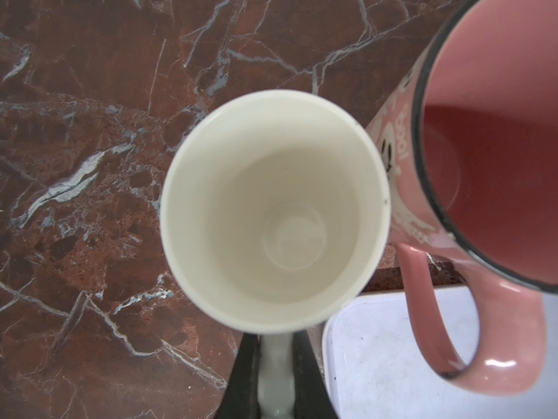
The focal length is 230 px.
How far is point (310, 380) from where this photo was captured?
0.219 feet

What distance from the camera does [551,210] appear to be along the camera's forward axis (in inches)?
3.78

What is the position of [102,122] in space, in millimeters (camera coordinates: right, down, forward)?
(-151, -70, 205)

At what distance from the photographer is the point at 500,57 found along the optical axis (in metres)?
0.09

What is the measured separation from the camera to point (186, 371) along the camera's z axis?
19.7 cm

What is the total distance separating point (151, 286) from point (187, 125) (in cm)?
12.9

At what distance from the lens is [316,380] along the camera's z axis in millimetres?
67

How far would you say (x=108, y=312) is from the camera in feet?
0.67

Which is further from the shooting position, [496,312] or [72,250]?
[72,250]

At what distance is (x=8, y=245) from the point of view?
8.47 inches

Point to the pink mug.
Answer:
(516, 155)

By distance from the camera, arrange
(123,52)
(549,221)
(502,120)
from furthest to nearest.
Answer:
1. (123,52)
2. (502,120)
3. (549,221)

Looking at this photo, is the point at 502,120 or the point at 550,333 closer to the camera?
the point at 502,120

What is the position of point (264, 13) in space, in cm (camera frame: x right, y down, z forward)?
(-1.2, -14.8, 18.9)

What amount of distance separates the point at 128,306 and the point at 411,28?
0.31 metres

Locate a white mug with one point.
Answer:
(276, 210)

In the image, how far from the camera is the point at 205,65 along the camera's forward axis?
0.639 ft

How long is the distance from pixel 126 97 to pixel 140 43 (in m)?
0.04

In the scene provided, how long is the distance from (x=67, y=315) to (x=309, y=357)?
0.24 metres
